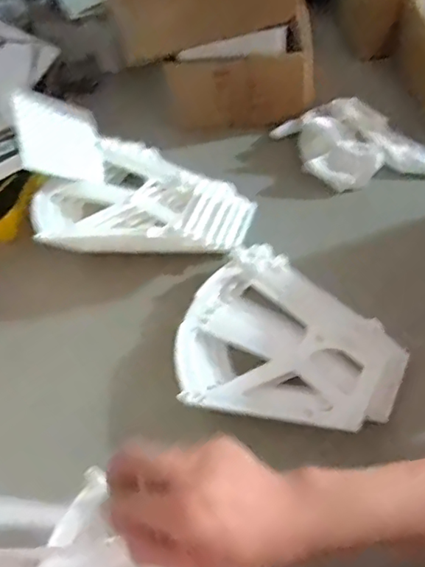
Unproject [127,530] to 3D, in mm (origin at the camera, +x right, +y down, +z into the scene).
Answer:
(-54, 156, 330)

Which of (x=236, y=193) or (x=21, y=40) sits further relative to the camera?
(x=21, y=40)

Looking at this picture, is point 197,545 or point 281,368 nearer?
point 197,545

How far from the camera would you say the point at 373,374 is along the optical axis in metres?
0.596

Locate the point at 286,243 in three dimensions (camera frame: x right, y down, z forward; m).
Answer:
(0.112, -0.059, 0.817)

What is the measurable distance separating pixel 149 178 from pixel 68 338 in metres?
0.273

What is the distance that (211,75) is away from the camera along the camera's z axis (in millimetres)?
945

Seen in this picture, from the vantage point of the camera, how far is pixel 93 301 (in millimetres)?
846

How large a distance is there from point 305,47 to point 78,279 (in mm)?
518

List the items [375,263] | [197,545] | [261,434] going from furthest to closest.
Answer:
[375,263] → [261,434] → [197,545]

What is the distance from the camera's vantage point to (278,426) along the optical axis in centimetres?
57.1

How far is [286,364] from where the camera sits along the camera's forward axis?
2.010 feet

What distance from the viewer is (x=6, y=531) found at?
13.01 inches

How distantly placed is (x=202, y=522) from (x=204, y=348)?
1.135 feet

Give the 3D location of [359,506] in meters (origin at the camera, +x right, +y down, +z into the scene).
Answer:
(0.097, 0.148, 0.338)

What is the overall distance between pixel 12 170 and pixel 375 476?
62.4cm

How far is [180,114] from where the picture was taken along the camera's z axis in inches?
40.94

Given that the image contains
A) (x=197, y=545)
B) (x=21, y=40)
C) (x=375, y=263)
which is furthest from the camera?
(x=21, y=40)

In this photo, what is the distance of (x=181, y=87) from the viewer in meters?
0.985

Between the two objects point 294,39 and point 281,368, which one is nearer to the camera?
point 281,368

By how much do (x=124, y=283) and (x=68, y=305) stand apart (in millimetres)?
91

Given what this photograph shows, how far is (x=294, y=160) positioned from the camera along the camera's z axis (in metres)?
0.879

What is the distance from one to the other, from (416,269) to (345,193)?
167 mm
